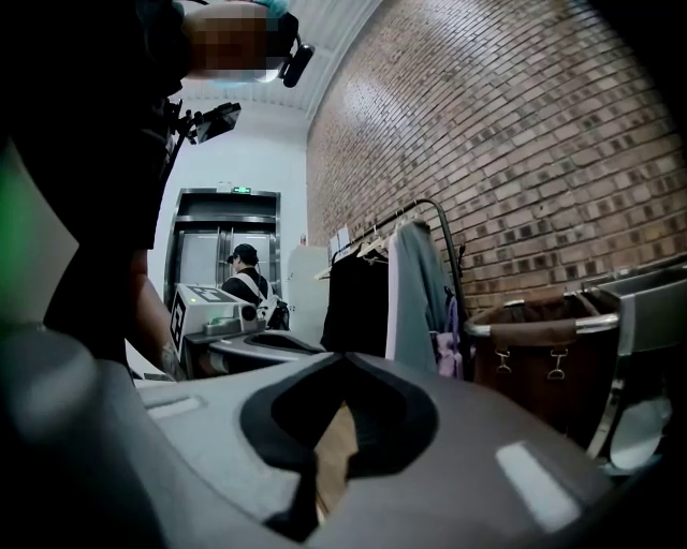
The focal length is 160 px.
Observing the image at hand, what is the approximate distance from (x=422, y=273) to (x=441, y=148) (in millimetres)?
742

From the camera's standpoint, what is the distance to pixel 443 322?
516 mm

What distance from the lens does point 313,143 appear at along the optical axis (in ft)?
8.663

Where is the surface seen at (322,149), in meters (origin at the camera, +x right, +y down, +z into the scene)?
(-0.386, -2.040, 2.213)

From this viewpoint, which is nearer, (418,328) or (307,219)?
(418,328)

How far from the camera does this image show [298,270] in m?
1.965

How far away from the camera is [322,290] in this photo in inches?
78.22

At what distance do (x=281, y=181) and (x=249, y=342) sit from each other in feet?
11.345

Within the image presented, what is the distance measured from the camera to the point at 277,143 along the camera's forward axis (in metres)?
2.813

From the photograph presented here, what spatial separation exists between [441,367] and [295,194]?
3317 millimetres

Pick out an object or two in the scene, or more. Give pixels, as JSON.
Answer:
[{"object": "brown hamper", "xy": [537, 344]}, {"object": "brick wall", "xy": [516, 129]}, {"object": "backpack", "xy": [246, 284]}]

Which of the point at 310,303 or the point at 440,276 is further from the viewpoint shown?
the point at 310,303

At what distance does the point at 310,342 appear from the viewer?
0.147 metres

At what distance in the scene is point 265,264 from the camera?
2707 mm

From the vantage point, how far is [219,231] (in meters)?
2.415

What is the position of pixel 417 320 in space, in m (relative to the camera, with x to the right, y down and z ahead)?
(0.184, 0.114, 0.400)

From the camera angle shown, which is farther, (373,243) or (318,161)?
(318,161)

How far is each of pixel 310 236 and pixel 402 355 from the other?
264.6 cm
